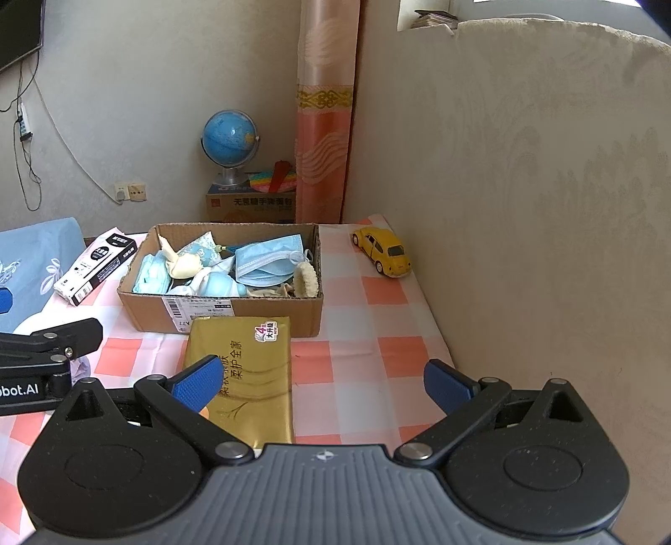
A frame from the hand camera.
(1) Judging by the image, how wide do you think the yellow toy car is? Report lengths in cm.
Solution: That'd be about 5.0cm.
